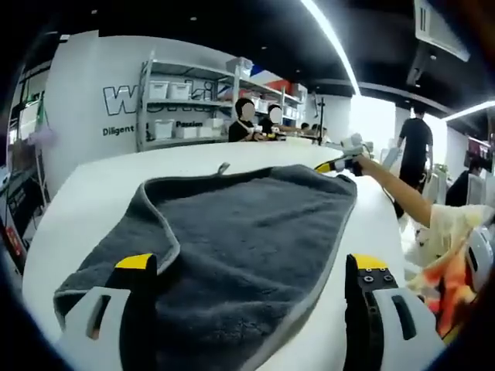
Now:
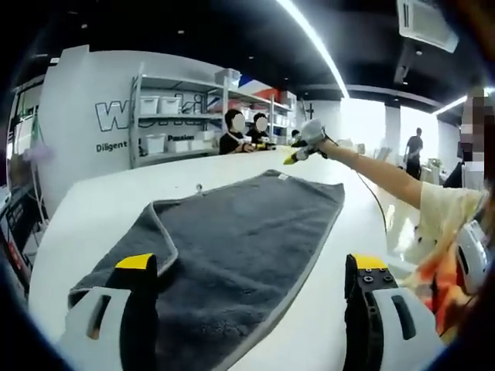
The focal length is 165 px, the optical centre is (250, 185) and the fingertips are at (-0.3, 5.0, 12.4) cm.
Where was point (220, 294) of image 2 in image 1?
[231, 294]
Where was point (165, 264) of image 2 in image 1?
[166, 260]
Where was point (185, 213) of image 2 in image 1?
[187, 201]
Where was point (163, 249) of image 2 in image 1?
[163, 242]
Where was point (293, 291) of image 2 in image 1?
[315, 291]
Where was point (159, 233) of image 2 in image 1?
[158, 224]
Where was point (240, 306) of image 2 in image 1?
[256, 308]
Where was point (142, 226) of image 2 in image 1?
[137, 215]
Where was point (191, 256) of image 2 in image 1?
[196, 250]
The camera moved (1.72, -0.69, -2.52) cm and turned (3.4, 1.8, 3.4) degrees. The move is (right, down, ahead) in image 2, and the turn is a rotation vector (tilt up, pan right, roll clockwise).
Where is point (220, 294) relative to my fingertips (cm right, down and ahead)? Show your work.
In image 1: (231, 294)
Lens distortion: too large to triangulate
Depth ≈ 14.6 cm
Right of the camera ≈ -3.2 cm
Down from the camera ≈ 11.6 cm
Offset = (right, down, depth) − fingertips = (-3.2, 11.6, 14.6) − (-0.3, 5.0, 12.4) = (-2.9, 6.6, 2.2) cm
Between the fingers? no
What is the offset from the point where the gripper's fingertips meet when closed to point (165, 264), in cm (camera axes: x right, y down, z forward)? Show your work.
In image 1: (166, 260)
Lens distortion: too large to triangulate
Depth ≈ 16.1 cm
Right of the camera ≈ -10.0 cm
Down from the camera ≈ 9.4 cm
Offset = (right, down, depth) − fingertips = (-10.0, 9.4, 16.1) − (-0.3, 5.0, 12.4) = (-9.7, 4.4, 3.7) cm
Between the fingers? no
